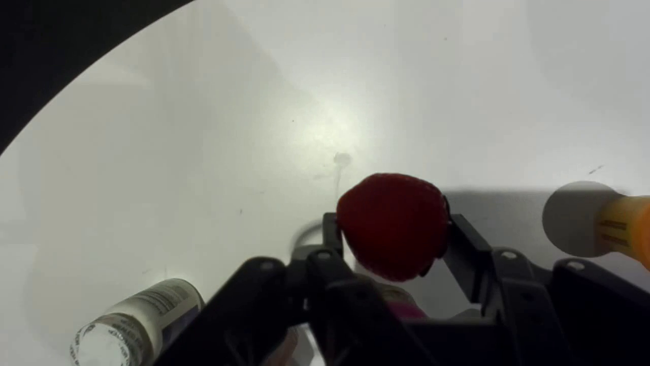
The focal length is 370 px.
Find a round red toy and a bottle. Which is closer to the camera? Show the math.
Round red toy: at (391, 224), depth ≈ 14.5 cm
Bottle: at (158, 310), depth ≈ 25.1 cm
Compare the depths: 14.5 < 25.1
Closer to the camera: round red toy
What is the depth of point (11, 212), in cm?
33.0
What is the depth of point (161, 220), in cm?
30.6
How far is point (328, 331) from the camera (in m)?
0.105
